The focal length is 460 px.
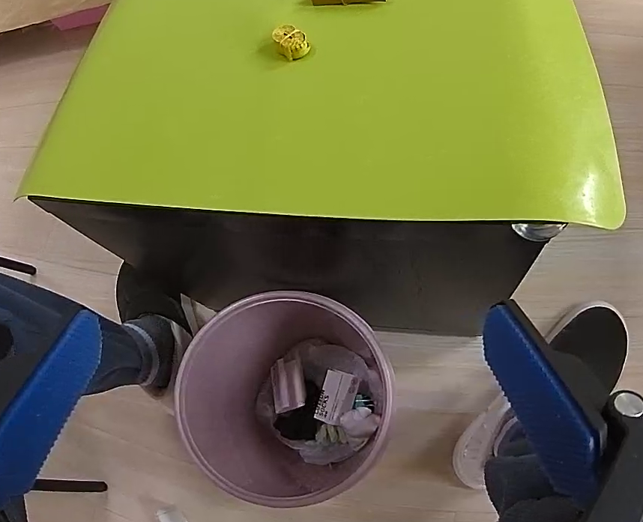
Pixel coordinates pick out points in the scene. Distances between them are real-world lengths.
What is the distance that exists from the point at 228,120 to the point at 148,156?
0.210 feet

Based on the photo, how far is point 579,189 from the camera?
23.4 centimetres

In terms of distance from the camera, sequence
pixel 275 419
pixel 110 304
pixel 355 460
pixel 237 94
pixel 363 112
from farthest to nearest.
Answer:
pixel 110 304 → pixel 275 419 → pixel 355 460 → pixel 237 94 → pixel 363 112

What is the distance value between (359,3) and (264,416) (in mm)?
489

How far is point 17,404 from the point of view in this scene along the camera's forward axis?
0.226ft

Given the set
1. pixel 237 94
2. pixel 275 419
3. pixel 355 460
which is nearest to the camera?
pixel 237 94

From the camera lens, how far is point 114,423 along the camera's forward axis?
25.43 inches

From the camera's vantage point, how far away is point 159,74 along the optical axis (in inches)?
13.19

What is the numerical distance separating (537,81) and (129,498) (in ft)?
2.40

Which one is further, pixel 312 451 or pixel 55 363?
pixel 312 451

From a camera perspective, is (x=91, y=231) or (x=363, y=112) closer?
(x=363, y=112)

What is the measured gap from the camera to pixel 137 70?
0.34 m

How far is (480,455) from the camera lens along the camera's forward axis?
0.47 m

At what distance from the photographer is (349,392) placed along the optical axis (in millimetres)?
548

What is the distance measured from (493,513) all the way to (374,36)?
0.56m

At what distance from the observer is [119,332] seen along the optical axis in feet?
1.61

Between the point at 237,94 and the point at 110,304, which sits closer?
the point at 237,94

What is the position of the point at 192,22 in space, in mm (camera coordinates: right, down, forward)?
(-111, -203, 348)

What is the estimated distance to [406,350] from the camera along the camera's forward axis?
601mm

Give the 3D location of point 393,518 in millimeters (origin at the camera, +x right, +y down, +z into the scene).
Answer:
(97, 339, 530)

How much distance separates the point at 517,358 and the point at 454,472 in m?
0.52

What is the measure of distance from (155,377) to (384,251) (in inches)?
14.79

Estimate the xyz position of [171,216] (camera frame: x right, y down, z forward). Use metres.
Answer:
(-0.102, -0.029, 0.304)
